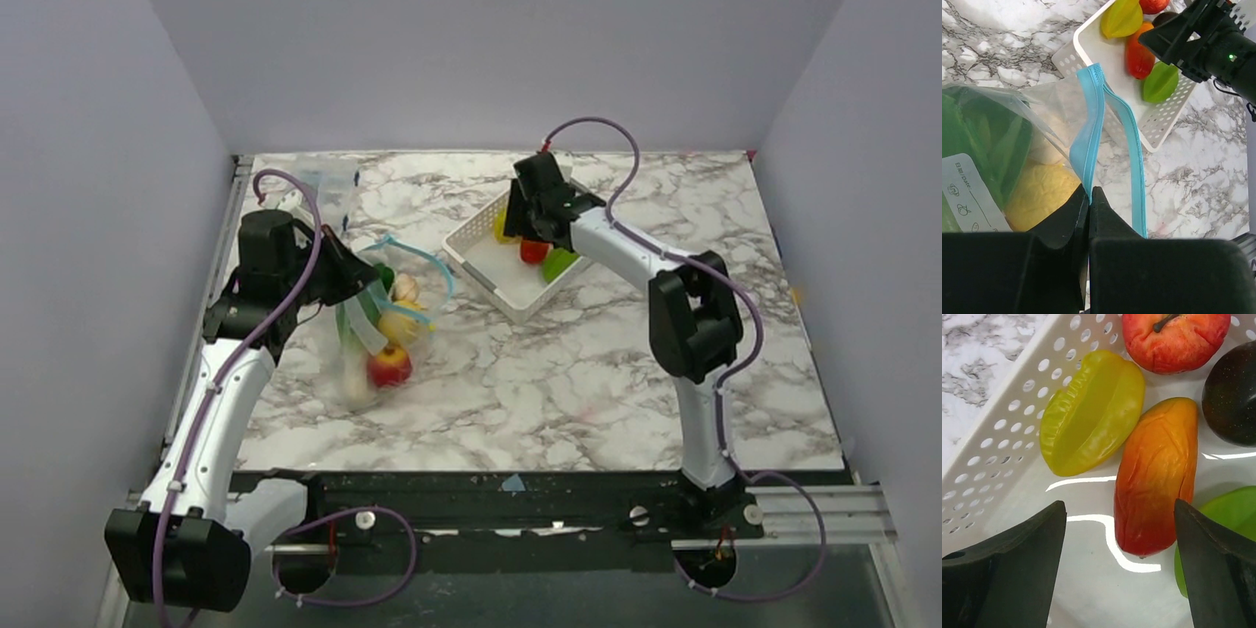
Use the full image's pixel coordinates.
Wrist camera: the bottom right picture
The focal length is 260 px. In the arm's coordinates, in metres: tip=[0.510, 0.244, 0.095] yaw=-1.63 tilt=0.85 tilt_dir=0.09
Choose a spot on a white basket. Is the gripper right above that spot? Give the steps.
White basket: pixel (990, 464)
Where the gripper would land: (1126, 500)
Offset right in the image ≈ -0.097 m
Offset up in the image ≈ 0.024 m
Image right, in the arm's axes = (cos(yaw), sin(yaw)) = (cos(-1.63), sin(-1.63)) = (-0.059, -0.998)
Image up, in the arm's axes = (-sin(yaw), cos(yaw)) = (0.998, -0.059)
Move = offset right × image right + offset up × image up = -0.097 × (-0.059, -0.998) + 0.024 × (0.998, -0.059) = (0.030, 0.095) m
Target = tip + move = (0.510, 0.244) + (0.030, 0.095) = (0.540, 0.339) m
Length of the move = √(0.030² + 0.095²) = 0.100 m
Lined up (within 0.02 m)? 0.100 ≥ 0.02, so no
